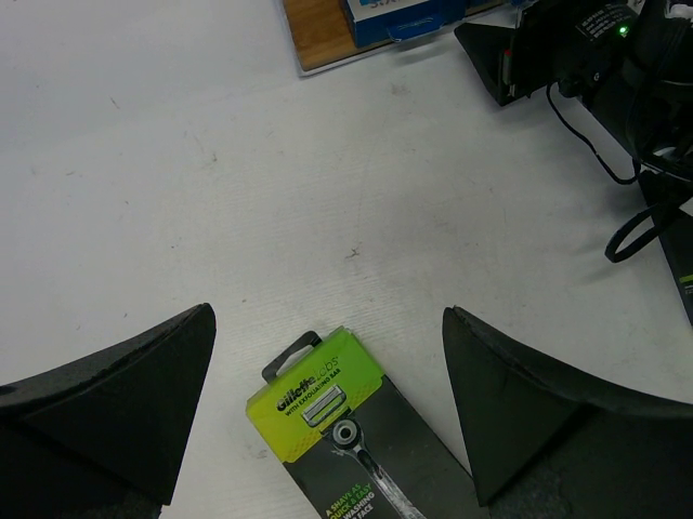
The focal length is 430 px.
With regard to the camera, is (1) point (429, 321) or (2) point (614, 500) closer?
(2) point (614, 500)

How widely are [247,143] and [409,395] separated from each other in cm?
28.2

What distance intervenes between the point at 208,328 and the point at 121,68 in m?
0.433

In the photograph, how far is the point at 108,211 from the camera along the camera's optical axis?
417mm

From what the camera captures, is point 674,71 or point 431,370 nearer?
point 674,71

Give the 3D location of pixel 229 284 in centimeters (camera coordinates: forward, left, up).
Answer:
(38.9, 10.5, -1.9)

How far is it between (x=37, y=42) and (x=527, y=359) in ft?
1.983

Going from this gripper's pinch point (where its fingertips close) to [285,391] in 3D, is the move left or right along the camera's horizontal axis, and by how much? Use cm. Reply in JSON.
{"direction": "left", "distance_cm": 3.8}

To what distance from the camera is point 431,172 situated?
15.63 inches

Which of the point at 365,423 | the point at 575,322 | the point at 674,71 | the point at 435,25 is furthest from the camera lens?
the point at 435,25

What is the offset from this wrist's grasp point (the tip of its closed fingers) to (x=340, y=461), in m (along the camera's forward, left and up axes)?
(0.146, -0.002, -0.120)

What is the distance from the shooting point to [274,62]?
0.439 m

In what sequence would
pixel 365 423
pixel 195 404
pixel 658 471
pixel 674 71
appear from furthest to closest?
pixel 365 423 > pixel 674 71 > pixel 195 404 > pixel 658 471

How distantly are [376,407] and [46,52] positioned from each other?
0.517 m

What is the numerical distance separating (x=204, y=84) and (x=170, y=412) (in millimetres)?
411

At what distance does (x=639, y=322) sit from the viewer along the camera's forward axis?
0.351m

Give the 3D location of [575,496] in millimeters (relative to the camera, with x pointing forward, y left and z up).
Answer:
(68, -37, -38)

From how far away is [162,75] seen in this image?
0.448m

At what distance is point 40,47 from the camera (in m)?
0.471

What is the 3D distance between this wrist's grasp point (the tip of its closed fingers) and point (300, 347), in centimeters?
19.6

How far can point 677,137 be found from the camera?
0.835 feet

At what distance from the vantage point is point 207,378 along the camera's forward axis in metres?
0.371

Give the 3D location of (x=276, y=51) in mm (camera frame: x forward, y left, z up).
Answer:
(442, 71, 223)

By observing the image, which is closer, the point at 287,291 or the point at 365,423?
the point at 365,423

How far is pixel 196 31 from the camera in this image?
1.500 feet

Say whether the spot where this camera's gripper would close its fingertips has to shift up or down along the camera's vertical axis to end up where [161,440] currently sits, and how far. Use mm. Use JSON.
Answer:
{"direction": "down", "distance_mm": 28}

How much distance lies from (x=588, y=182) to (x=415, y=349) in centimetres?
21.9
